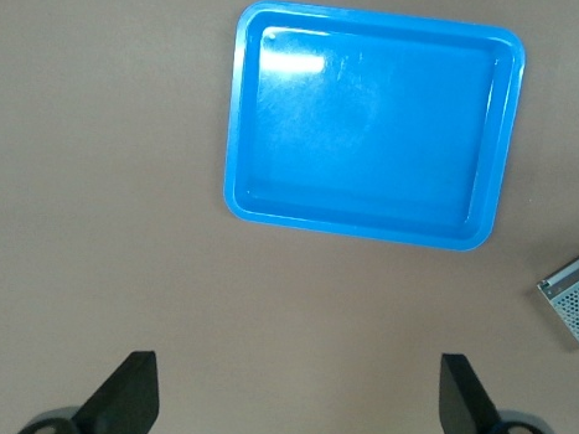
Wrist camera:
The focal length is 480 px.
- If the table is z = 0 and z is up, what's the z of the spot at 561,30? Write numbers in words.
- zero centimetres
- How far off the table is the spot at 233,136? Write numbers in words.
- three centimetres
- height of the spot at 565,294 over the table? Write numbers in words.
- three centimetres
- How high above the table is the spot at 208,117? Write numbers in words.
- zero centimetres
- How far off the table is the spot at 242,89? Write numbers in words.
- two centimetres
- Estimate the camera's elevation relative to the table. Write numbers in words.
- sixty-one centimetres
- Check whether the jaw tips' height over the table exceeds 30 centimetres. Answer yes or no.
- yes
